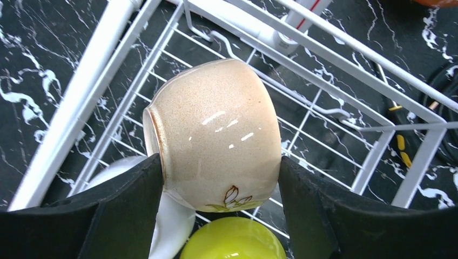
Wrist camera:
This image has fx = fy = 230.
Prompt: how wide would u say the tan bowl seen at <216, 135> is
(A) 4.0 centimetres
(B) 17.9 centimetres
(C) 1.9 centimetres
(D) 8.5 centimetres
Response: D

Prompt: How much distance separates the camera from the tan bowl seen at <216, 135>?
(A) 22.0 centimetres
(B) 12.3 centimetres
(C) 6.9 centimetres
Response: B

